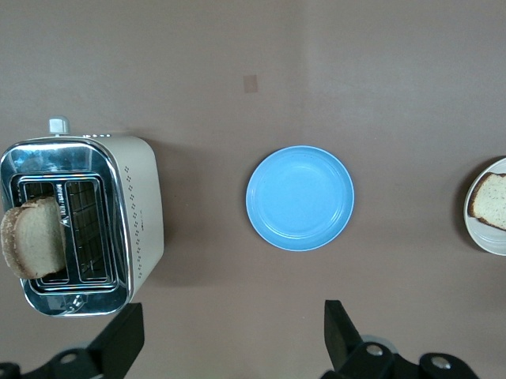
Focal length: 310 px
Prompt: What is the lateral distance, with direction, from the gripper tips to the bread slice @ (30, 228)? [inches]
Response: 10 in left

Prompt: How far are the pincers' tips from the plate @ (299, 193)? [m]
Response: 0.43 m

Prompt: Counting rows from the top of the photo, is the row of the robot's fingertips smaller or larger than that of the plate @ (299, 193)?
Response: Larger

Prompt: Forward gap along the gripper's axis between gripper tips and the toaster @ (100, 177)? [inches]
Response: 9 in

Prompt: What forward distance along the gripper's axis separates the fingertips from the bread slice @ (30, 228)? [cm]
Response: 21 cm

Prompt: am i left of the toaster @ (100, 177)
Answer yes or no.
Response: No

